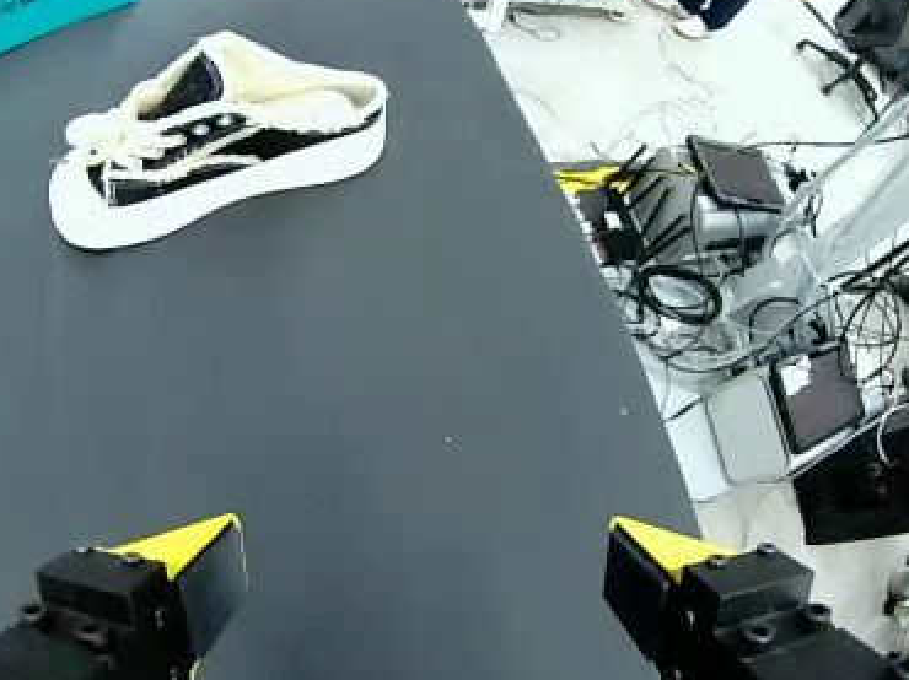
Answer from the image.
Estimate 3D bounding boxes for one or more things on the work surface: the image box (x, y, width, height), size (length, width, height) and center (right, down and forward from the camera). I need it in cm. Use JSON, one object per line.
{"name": "black and white sneaker", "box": [49, 32, 339, 218], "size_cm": [25.1, 8.2, 10.7], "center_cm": [-16.1, -13.8, 30.0]}

